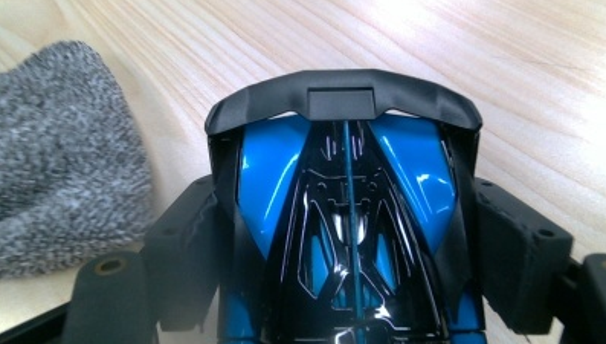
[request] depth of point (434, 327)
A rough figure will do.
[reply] approximately 7 centimetres
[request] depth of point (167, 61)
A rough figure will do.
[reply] approximately 17 centimetres
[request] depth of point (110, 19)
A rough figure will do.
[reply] approximately 19 centimetres
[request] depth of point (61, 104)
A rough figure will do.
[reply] approximately 14 centimetres
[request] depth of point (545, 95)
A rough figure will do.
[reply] approximately 15 centimetres
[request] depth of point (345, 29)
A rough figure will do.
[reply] approximately 18 centimetres
